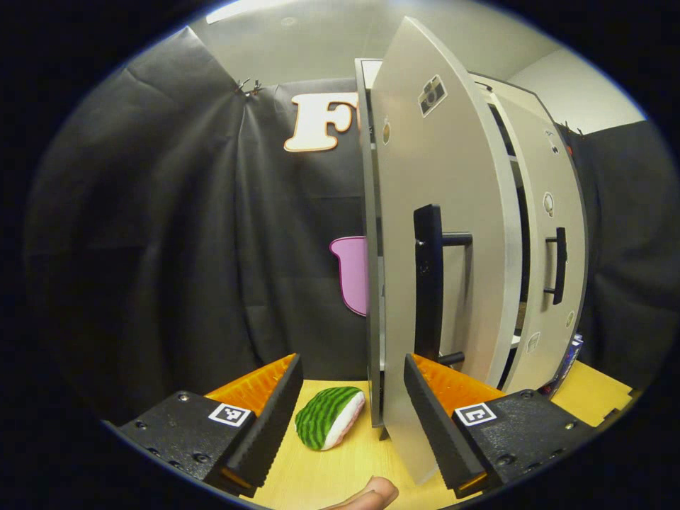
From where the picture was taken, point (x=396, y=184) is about 10.5 in away.
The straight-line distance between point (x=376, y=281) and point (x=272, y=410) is 11.1 in.
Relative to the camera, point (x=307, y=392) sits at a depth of 26.0 in.
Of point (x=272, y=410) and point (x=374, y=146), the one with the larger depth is point (x=374, y=146).
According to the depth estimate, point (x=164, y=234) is 14.8 in from the camera.
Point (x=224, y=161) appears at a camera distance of 23.1 in.
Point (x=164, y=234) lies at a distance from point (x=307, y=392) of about 28.1 in.
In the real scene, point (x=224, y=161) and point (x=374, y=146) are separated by 19.9 in, point to point.
